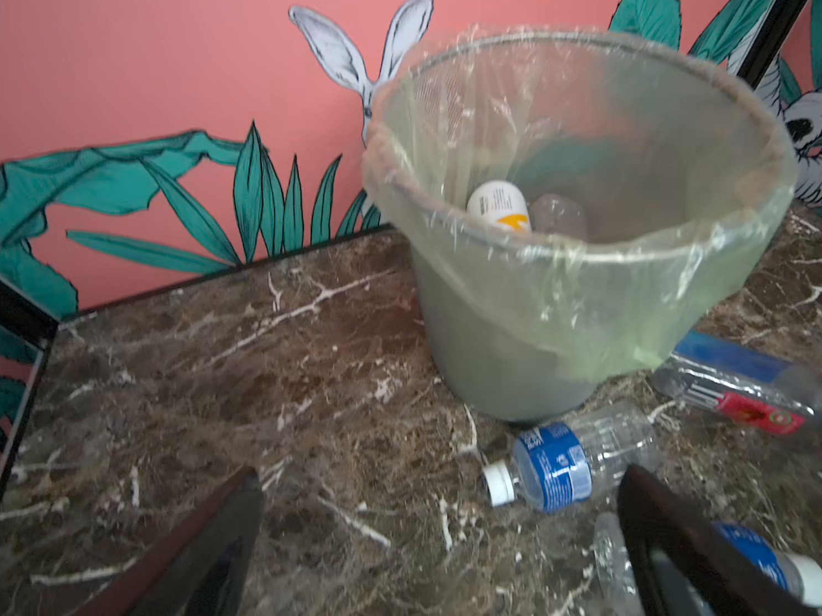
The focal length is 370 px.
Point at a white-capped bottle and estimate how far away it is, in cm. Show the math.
Location: (571, 460)
Endpoints: (488, 488), (653, 434)
Apparent size = sqrt((653 - 488)**2 + (488 - 434)**2) = 174 px
Real size ~ 15.7 cm
Distance from the camera = focal length * real size / apparent size = 370 * 15.7 / 174 = 33.4 cm
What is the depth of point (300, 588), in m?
0.330
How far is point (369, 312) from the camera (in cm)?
50.7
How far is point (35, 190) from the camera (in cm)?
43.2
